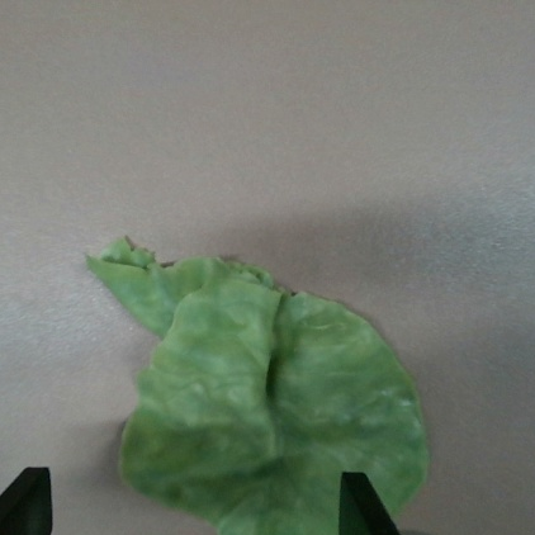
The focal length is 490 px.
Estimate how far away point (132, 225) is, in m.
0.183
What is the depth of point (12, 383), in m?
0.188
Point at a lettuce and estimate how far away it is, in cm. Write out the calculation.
Location: (274, 417)
Endpoints: (132, 413), (403, 370)
Apparent span = sqrt((403 - 132)^2 + (413 - 370)^2) = 274 px
Real span: about 10.1 cm
Distance from the camera = focal length * real span / apparent span = 490 * 10.1 / 274 = 18.1 cm
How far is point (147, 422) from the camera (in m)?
0.181
